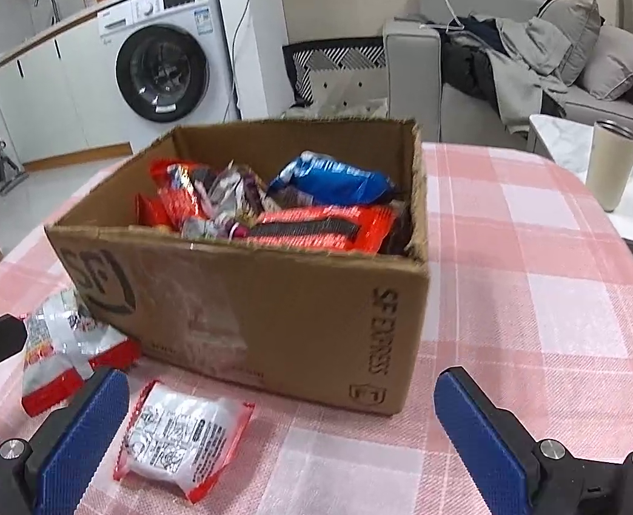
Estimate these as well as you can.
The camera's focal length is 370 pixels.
Q: Please tell me the depth of the surface at (160,497) as seen from the camera. (Unit: millimetres)
A: 182 mm
Q: The surface at (85,257) is how far from the camera? (Unit: millimetres)
A: 195 mm
Q: Is it more than 1300 mm from the camera to the surface at (39,184)?
A: Yes
Q: How far is the surface at (282,286) from where the picture was taken? (Unit: millimetres)
A: 162 mm
